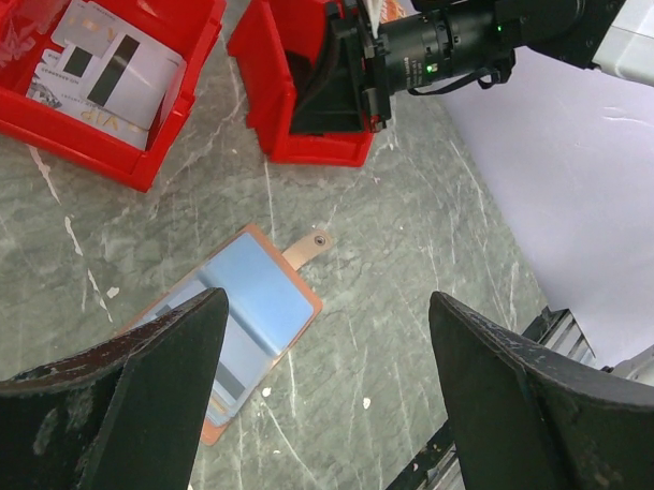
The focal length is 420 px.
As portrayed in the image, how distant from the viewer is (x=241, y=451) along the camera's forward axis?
31.5cm

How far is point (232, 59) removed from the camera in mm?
452

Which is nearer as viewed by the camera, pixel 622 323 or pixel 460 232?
pixel 460 232

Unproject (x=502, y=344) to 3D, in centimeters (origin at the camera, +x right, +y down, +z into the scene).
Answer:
(3.9, 2.2, 9.4)

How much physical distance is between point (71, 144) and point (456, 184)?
20.11 inches

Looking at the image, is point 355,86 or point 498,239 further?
point 498,239

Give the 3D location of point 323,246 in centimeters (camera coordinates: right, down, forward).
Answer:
(-0.3, 0.1, 43.3)

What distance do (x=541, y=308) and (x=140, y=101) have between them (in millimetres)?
625

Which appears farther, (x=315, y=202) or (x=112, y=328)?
(x=315, y=202)

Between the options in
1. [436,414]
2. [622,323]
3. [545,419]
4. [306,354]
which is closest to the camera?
[545,419]

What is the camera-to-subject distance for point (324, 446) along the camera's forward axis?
1.171ft

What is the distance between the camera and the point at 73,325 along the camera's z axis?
281 millimetres

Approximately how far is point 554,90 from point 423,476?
22.04 inches

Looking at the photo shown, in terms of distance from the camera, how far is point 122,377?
7.9 cm

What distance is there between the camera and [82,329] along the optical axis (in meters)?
0.28

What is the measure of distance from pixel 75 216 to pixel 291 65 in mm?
269

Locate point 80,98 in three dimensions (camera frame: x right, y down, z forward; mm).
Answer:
(-195, -116, 331)

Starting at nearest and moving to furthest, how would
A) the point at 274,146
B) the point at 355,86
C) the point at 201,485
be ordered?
1. the point at 201,485
2. the point at 355,86
3. the point at 274,146

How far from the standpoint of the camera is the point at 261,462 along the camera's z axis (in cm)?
32.2

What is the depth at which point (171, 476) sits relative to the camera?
102mm

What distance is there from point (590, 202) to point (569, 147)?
0.09 meters

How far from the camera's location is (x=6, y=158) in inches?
11.53

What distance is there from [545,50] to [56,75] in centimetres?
36.9
